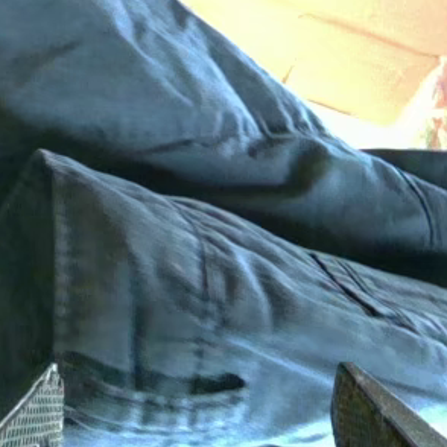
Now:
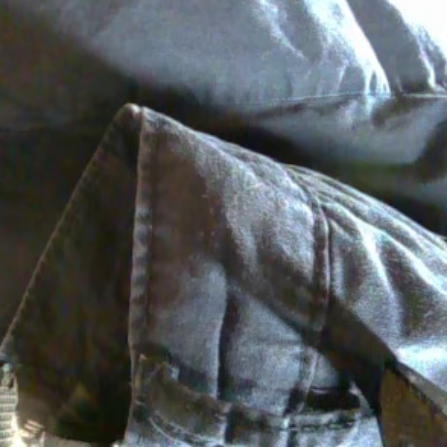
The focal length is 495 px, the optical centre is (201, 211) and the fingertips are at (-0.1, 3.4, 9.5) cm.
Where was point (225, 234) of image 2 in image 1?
[129, 258]
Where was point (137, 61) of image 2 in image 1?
[55, 105]
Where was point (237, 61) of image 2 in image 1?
[137, 105]
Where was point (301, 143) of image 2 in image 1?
[191, 170]
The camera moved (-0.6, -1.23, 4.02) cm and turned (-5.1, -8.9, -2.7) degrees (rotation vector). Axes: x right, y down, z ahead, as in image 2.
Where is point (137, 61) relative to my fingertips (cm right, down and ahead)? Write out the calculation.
In image 1: (55, 105)
Lens distortion: small
Without the rotation = (55, 105) rotated by (5.1, 8.9, 2.7) degrees = (139, 57)
Shift in y = 57 - 61 = -4 px, too small to triangulate
Depth by eye ≈ 14.3 cm
Right of the camera = (x - centre x) * depth / focal length = (137 - 201) * 14.3 / 495 = -1.8 cm
Down from the camera = (y - centre y) * depth / focal length = (61 - 211) * 14.3 / 495 = -4.3 cm
From the fingertips = (right, down, depth) - fingertips = (-1.8, -4.3, 14.3) - (-0.1, 3.4, 9.5) = (-1.7, -7.7, 4.8) cm
Is that point where the fingertips would close? no
